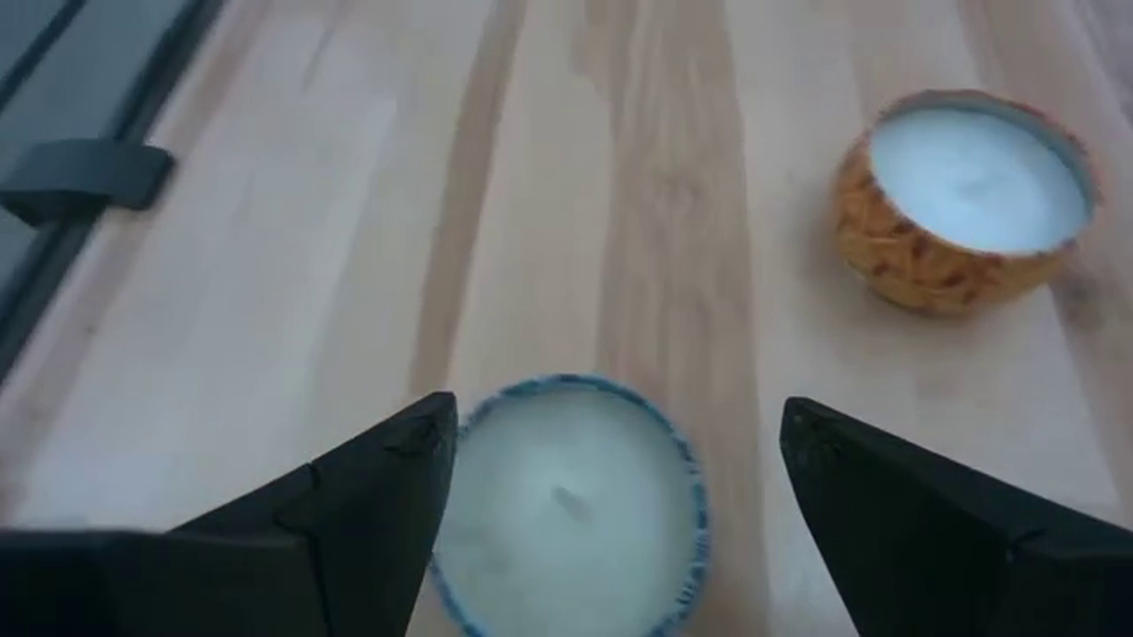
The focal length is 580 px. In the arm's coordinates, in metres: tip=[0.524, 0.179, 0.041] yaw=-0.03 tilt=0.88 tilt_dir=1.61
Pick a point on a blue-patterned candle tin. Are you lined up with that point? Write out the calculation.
Blue-patterned candle tin: at (563, 505)
Spot straight below the gripper: (621, 448)
Gap right in the image ≈ -0.013 m
Gap up in the image ≈ -0.011 m
Image right, in the arm's axes = (cos(yaw), sin(yaw)) = (cos(-0.03), sin(-0.03)) = (1.000, -0.030)
Image up, in the arm's axes = (-sin(yaw), cos(yaw)) = (0.030, 1.000)
Move = gap right × image right + gap up × image up = -0.013 × (1.000, -0.030) + (-0.011) × (0.030, 1.000) = (-0.013, -0.011) m
Goal = tip + move = (0.524, 0.179) + (-0.013, -0.011) = (0.511, 0.168) m
Length of the move = √((-0.013)² + (-0.011)²) = 0.017 m
Lined up (within 0.02 m)? 0.017 < 0.02, so yes
